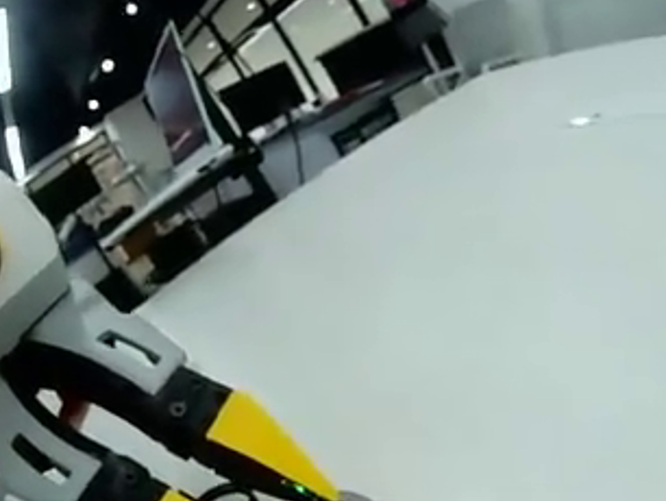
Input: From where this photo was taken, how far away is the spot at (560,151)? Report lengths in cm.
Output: 38.0 cm.
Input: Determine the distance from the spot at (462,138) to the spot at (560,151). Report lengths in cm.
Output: 19.9 cm.
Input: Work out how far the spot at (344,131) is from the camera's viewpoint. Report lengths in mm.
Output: 2040 mm.
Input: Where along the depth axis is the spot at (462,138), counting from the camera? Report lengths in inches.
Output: 22.3 in.
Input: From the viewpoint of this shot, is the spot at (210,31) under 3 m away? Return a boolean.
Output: False
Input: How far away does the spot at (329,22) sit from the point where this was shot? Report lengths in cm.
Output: 323.9 cm.
